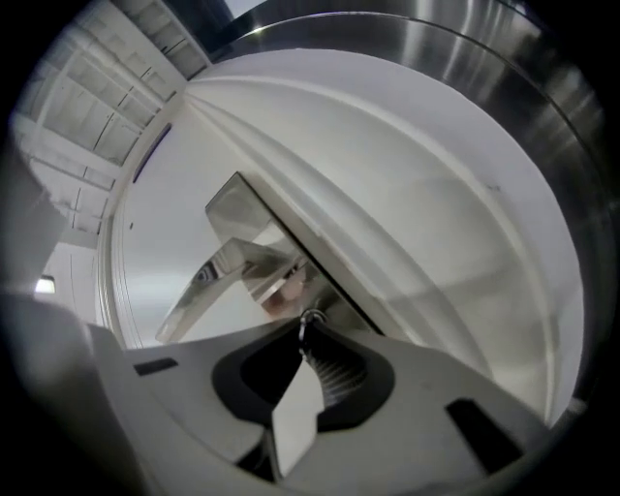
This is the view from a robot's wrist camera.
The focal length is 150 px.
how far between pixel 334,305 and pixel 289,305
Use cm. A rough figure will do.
4 cm
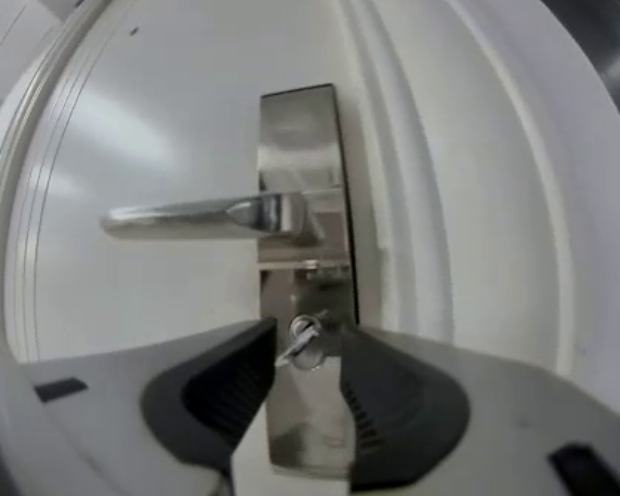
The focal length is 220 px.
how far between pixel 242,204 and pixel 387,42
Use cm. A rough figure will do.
16 cm
